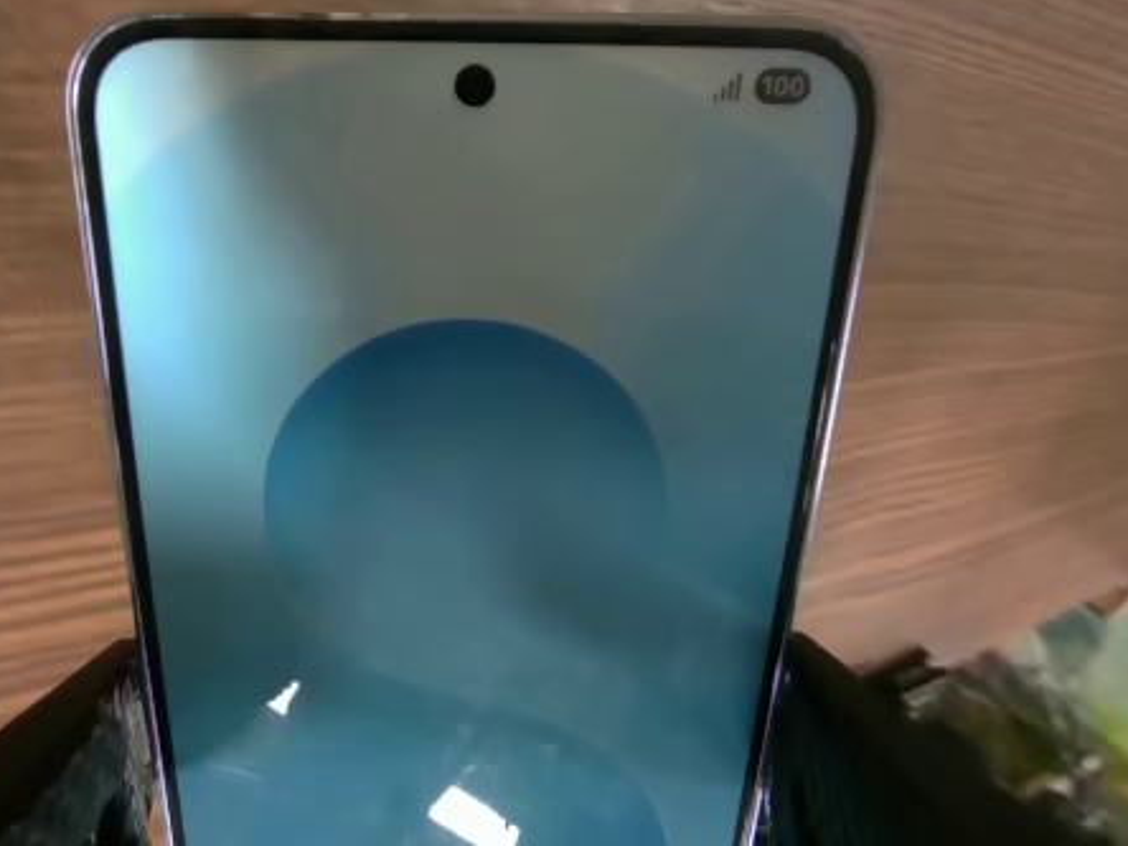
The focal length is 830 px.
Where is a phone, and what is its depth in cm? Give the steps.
Pixel: (471, 237)
Opposite edges: (113, 430), (826, 430)
Size in the image = 826 - 113 = 713 px
Actual size ~ 7.0 cm
Distance from the camera = focal length * actual size / size in the image = 830 * 7.0 / 713 = 8.1 cm
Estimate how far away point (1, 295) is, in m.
0.114
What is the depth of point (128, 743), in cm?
8.8
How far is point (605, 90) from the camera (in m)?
0.071
